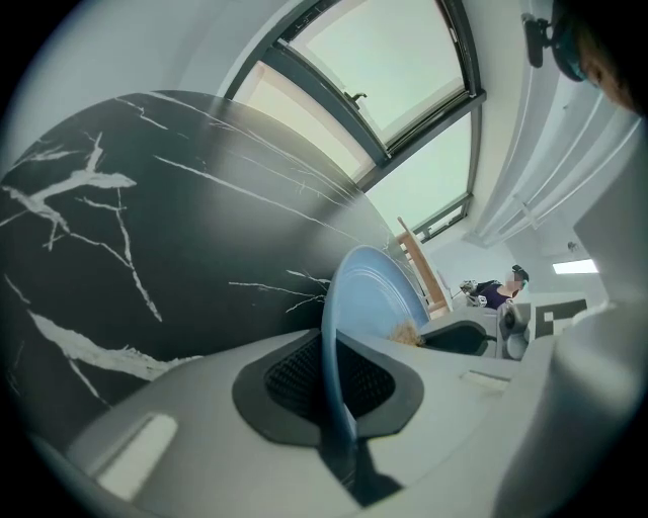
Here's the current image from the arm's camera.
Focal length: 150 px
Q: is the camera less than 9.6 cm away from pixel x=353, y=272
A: No.
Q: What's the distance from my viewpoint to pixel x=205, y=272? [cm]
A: Approx. 7.8 cm.
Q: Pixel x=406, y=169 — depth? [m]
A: Approx. 1.035 m.
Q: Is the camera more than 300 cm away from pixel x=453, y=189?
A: No.
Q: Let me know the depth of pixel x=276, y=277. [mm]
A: Approx. 114 mm.
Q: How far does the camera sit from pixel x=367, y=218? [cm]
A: Approx. 39.1 cm.
